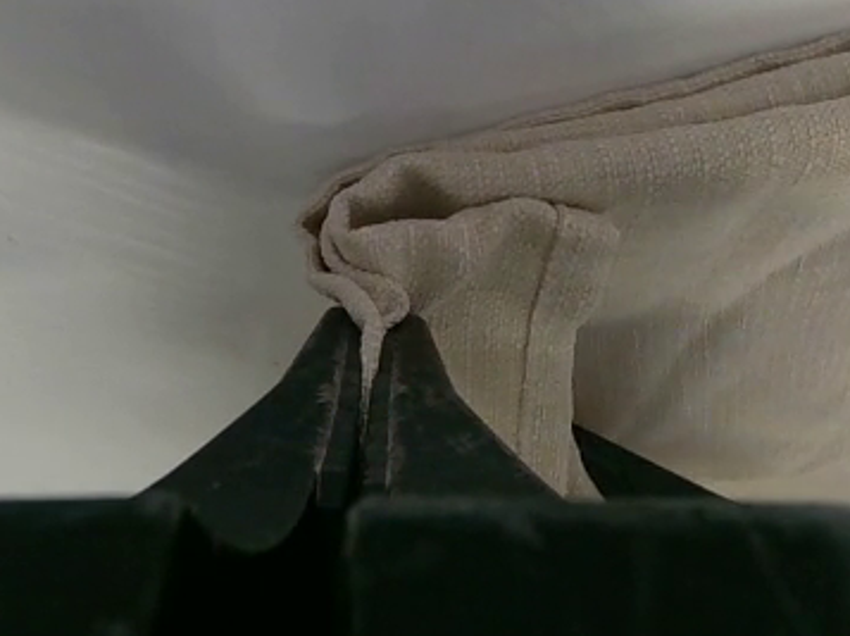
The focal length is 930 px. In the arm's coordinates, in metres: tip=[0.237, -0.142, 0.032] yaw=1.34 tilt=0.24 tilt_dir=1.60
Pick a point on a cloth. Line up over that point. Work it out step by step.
Cloth: pixel (801, 272)
Going straight down, the gripper lands at: (348, 220)
Gap right in the picture ≈ 0.098 m
Gap up in the picture ≈ -0.036 m
Picture right, in the arm's axes = (cos(yaw), sin(yaw)) = (cos(1.34), sin(1.34)) = (0.229, 0.973)
Picture up, in the arm's axes = (-sin(yaw), cos(yaw)) = (-0.973, 0.229)
Move = gap right × picture right + gap up × picture up = 0.098 × (0.229, 0.973) + (-0.036) × (-0.973, 0.229) = (0.057, 0.087) m
Goal = tip + move = (0.237, -0.142) + (0.057, 0.087) = (0.294, -0.055) m
Length of the move = √(0.057² + 0.087²) = 0.104 m
Lined up already (within 0.02 m)? 0.104 ≥ 0.02, so no
